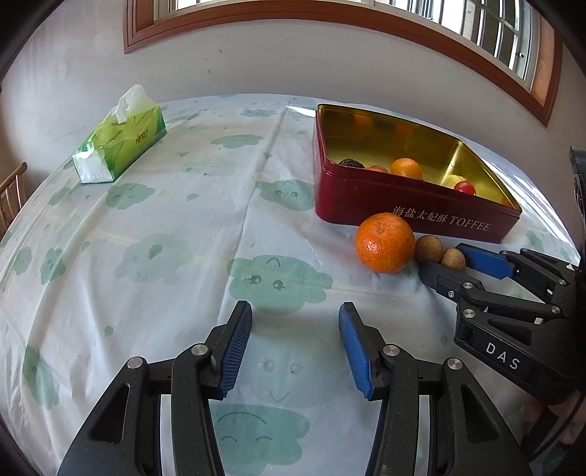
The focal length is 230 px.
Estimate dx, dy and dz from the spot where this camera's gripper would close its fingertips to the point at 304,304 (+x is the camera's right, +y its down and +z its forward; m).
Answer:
(0.006, 0.000, 0.003)

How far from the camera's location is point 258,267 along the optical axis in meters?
0.148

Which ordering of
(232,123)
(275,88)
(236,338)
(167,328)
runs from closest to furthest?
(236,338)
(167,328)
(232,123)
(275,88)

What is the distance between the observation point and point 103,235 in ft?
0.508

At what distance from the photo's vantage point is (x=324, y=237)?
0.552 ft

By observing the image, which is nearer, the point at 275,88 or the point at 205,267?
the point at 205,267

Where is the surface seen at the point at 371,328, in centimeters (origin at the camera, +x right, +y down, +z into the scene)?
(3.5, 3.6, 9.2)

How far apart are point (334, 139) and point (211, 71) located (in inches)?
20.16

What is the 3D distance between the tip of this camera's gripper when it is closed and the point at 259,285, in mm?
26

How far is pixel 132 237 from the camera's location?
0.156 m

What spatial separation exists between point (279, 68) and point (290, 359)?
65.8 centimetres

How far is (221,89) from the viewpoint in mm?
523

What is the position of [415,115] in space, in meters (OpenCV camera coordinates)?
(0.359, -0.392, 0.512)

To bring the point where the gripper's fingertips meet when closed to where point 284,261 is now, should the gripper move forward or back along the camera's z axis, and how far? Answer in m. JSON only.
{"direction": "forward", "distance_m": 0.022}

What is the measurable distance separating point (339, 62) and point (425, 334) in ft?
2.088

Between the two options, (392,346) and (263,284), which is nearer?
(392,346)

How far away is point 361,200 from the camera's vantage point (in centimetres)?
16.0

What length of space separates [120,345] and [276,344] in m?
0.102

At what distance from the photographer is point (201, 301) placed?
0.424 feet

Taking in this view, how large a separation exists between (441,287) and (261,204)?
15.4 centimetres

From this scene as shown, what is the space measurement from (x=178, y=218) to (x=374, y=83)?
0.609 m

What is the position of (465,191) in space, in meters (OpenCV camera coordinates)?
(0.199, -0.065, 0.201)

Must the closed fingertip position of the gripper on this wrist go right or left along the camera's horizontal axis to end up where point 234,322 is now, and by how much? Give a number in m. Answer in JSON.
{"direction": "left", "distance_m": 0.027}

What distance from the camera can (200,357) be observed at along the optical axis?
70 millimetres

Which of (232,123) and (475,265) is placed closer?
(475,265)

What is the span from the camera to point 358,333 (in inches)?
3.51

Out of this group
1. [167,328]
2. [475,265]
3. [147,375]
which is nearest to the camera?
[147,375]
